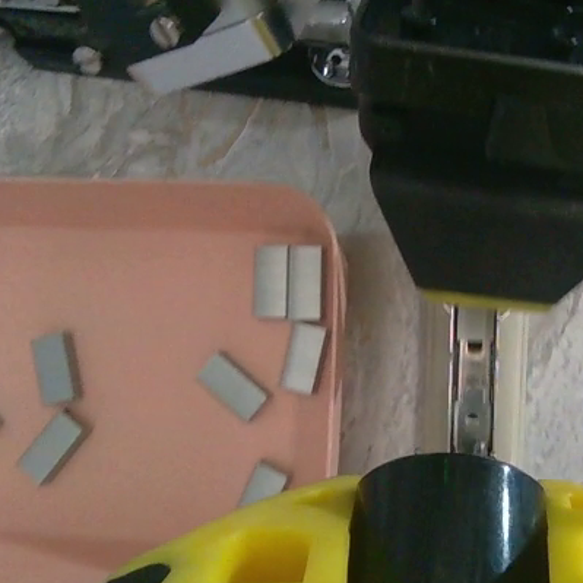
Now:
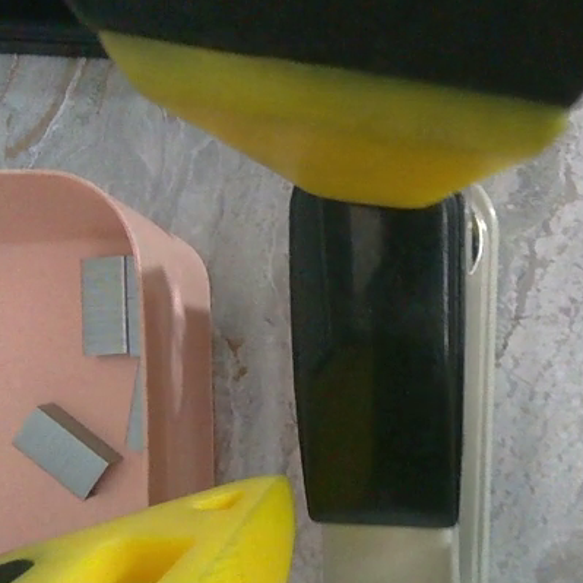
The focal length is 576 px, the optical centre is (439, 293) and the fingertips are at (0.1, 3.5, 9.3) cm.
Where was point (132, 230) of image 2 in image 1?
[330, 227]
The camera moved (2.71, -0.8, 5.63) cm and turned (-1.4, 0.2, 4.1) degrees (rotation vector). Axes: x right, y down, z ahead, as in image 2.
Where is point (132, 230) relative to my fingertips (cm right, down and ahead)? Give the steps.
Match in image 1: (330, 227)
Lens distortion: small
Without the rotation = (330, 227) rotated by (1.4, -0.2, -4.1) degrees = (323, 221)
Disparity in x = 323 - 132 = 191 px
Pixels from centre = 323 - 439 = -116 px
Depth = (focal length * move right - pixels from centre * move ahead) / disparity = (576 * 2.71 - (-116) * 5.63) / 191 = (1560.96 - (-653.08)) / 191 = 2214.04 / 191 = 11.6 cm
Right of the camera = (x - centre x) * depth / focal length = (132 - 439) * 11.6 / 576 = -6.2 cm
Down from the camera = (y - centre y) * depth / focal length = (230 - 293) * 11.6 / 576 = -1.3 cm
Offset = (right, down, depth) - fingertips = (-6.2, -1.3, 11.6) - (0.1, 3.5, 9.3) = (-6.3, -4.8, 2.3) cm
If I closed now, would that point be between the fingertips? no
